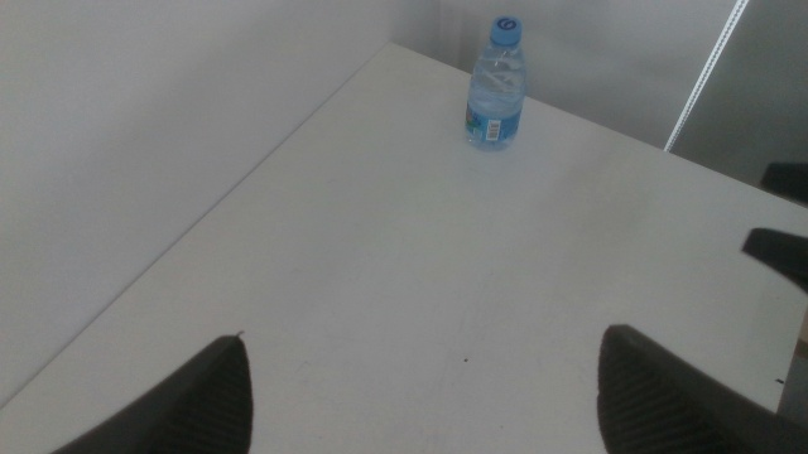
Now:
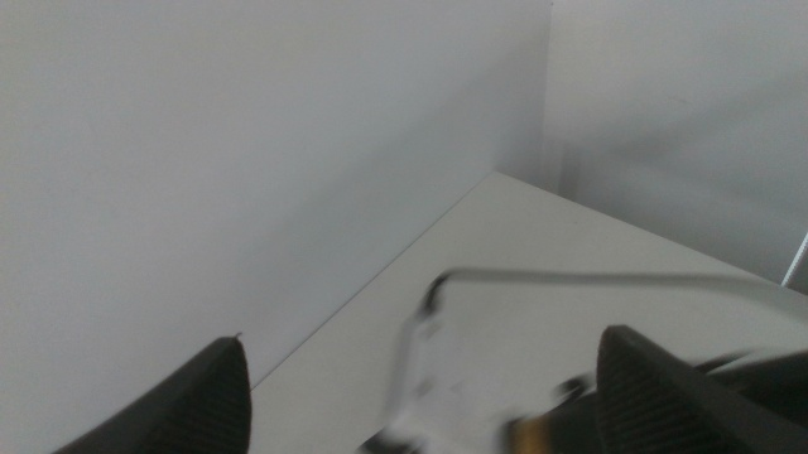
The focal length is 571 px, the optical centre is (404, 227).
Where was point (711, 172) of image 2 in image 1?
[603, 38]
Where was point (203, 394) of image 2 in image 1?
on the gripper
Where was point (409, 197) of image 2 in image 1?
[298, 69]
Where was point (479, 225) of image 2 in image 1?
[375, 99]
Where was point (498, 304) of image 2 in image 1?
[396, 178]
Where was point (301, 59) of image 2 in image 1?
out of view
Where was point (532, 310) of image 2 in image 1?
[429, 183]
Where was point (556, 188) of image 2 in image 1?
[455, 61]
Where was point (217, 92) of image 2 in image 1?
out of view
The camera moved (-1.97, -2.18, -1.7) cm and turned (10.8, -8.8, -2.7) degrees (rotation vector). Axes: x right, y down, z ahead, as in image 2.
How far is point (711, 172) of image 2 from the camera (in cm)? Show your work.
In image 1: (603, 38)
Lens distortion: small
With the camera's turn undone = (603, 38) rotated by (-10.8, 8.8, 2.7) degrees = (703, 155)
Shift in y = 155 − 172 = -17 px
Pixels from centre = 155 − 227 = -72 px
Depth = (focal length × move down − pixels from centre × move ahead) / shift = (571 × (-2.18) − (-72) × (-1.7)) / (-17) = (-1244.78 − 122.4) / (-17) = -1367.18 / (-17) = 80.4 cm
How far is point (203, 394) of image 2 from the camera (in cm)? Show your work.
In image 1: it moves with the camera, so can't triangulate
Estimated depth ≈ 9.5 cm
